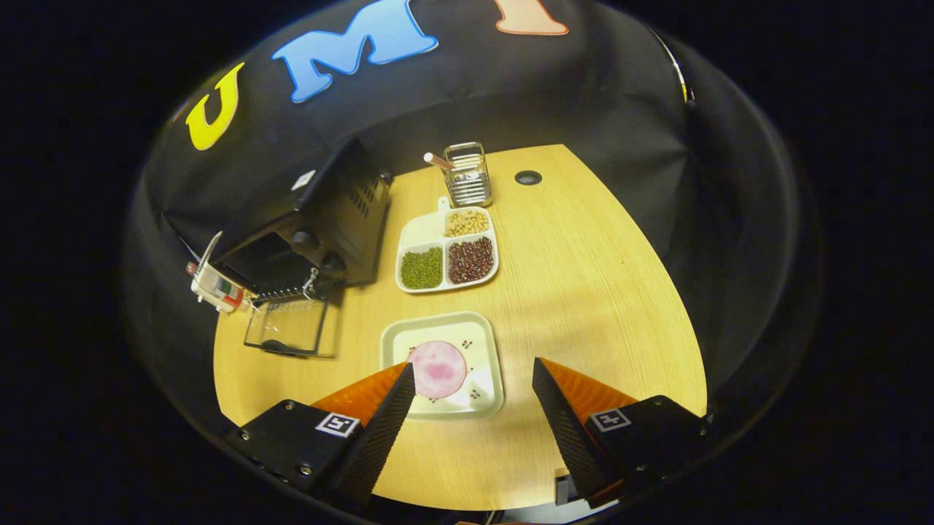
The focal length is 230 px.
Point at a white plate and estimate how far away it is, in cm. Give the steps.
Location: (423, 232)
Opposite edges: (398, 249), (496, 237)
Size in the image = sqrt((496 - 398)^2 + (249 - 237)^2) = 99 px
Actual size: about 15.4 cm
Depth = focal length * actual size / size in the image = 230 * 15.4 / 99 = 35.8 cm
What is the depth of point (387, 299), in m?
0.335
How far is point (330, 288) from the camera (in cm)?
33.4
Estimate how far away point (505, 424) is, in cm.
20.2
